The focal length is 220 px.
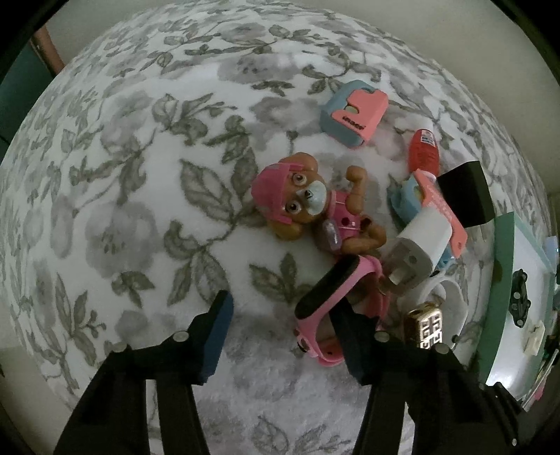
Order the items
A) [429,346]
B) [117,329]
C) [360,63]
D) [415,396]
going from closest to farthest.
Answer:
[415,396] → [429,346] → [117,329] → [360,63]

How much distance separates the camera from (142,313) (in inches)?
4.50

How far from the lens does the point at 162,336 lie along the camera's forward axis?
0.371 feet

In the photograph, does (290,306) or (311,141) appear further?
(311,141)

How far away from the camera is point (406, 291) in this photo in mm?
103

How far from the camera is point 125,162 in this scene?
131 millimetres

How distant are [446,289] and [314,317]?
115 mm

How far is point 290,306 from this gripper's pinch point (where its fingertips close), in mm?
11

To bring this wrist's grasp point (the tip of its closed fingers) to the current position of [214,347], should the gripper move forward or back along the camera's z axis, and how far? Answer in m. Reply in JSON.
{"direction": "back", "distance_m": 0.046}

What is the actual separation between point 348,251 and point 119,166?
7.04 inches

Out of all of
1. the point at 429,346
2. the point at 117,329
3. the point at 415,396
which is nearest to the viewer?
the point at 415,396

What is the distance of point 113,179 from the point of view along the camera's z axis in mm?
128

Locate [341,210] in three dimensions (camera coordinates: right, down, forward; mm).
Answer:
(33, -16, 110)

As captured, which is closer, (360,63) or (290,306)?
(290,306)

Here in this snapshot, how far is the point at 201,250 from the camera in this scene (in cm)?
12.5

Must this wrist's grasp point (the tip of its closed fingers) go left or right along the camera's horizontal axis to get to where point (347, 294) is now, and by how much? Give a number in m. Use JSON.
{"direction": "right", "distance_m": 0.043}

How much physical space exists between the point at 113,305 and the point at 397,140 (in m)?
0.258

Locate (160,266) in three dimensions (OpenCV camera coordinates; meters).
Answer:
(-0.075, 0.016, 0.121)

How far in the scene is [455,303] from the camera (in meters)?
0.126

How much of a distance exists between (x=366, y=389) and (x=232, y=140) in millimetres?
201

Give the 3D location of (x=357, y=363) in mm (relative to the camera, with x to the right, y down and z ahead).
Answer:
(31, 48, 70)

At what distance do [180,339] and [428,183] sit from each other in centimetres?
17.5

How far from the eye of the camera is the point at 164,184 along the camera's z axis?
130 mm

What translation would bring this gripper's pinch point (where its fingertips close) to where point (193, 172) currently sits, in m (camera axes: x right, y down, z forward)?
(-0.058, -0.081, 0.003)

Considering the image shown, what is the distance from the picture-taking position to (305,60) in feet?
0.522

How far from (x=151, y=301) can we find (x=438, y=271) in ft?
0.649

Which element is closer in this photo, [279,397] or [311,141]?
[279,397]
